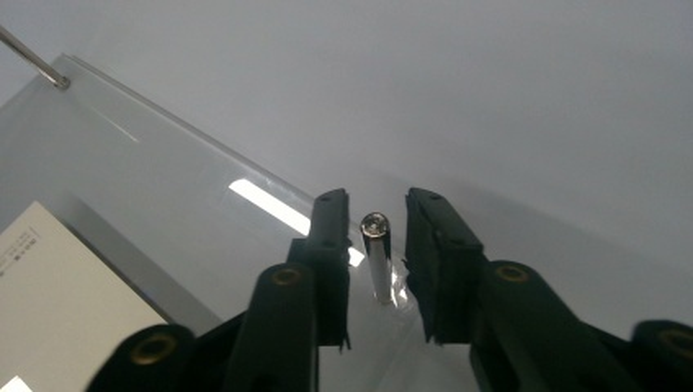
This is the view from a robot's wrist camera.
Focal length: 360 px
<question>Please give distance of point x=592, y=221 from point x=22, y=182. Give it in inches. Format: JSON</question>
<answer>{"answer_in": 10.8}</answer>
<question>Please give distance of point x=35, y=198 from point x=649, y=147. Give it in inches. Format: JSON</question>
<answer>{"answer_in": 11.0}</answer>
<question>Please give distance of point x=546, y=285 from point x=638, y=286. Give it in inches. Format: JSON</question>
<answer>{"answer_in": 2.9}</answer>
<question>Depth of point x=35, y=198 from the viewer, in inches? Format: JSON</question>
<answer>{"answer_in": 7.4}</answer>
<question>Depth to point x=546, y=285, please. Give it in inches. Format: JSON</question>
<answer>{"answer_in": 2.6}</answer>
<question>Which is the more faraway one, point x=22, y=182 or point x=397, y=133? Format: JSON</question>
<answer>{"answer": "point x=22, y=182"}</answer>
